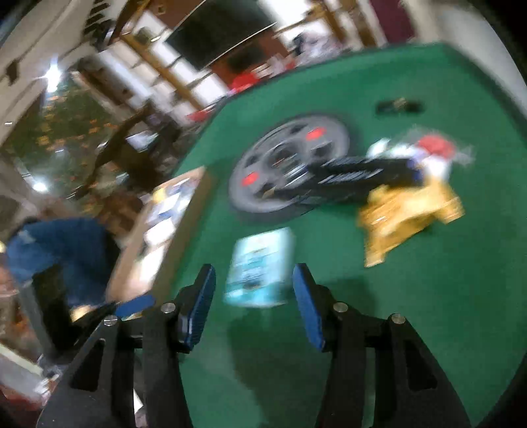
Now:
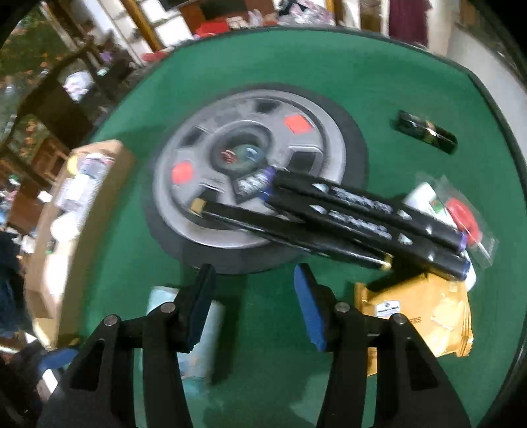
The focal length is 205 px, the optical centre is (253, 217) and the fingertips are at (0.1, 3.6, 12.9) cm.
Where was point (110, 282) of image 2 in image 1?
[203, 252]
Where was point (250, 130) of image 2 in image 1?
[289, 145]
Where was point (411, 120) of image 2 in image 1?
[391, 104]
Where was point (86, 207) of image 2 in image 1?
[180, 212]
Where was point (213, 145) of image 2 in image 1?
[267, 160]
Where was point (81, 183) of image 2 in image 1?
[172, 201]
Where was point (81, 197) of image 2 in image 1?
[174, 209]
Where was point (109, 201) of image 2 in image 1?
[199, 205]
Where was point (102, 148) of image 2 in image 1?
[188, 176]
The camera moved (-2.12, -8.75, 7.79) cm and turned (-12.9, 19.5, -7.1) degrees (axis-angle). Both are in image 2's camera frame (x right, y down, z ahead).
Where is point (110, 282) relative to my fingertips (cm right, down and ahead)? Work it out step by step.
Same point in image 1: (203, 252)
Lens distortion: too large to triangulate
Estimated depth ≈ 17.0 cm
Right of the camera ≈ -15.2 cm
Down from the camera ≈ 6.9 cm
From the fingertips = (right, down, depth) − fingertips = (-15.2, 6.9, 17.0) − (0.1, 3.6, 12.9) = (-15.3, 3.3, 4.1) cm
If I closed now, would that point be between the fingertips? no
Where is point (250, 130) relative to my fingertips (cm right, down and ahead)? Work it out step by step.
Same point in image 1: (289, 145)
Lens distortion: small
Corrected for the turn = (289, 145) rotated by (12.9, -19.5, 7.1) degrees = (231, 90)
Parallax in y = 90 − 130 = -40 px
Pixels from centre = 90 − 217 = -127 px
Depth = (focal length × move down − pixels from centre × move ahead) / parallax = (205 × (-8.75) − (-127) × 7.79) / (-40) = (-1793.75 − (-989.33)) / (-40) = -804.42 / (-40) = 20.1 cm
Right of the camera ≈ -0.3 cm
Down from the camera ≈ -9.1 cm
From the fingertips = (right, down, depth) − fingertips = (-0.3, -9.1, 20.1) − (0.1, 3.6, 12.9) = (-0.4, -12.7, 7.2) cm
If I closed now, would that point be between the fingertips? no
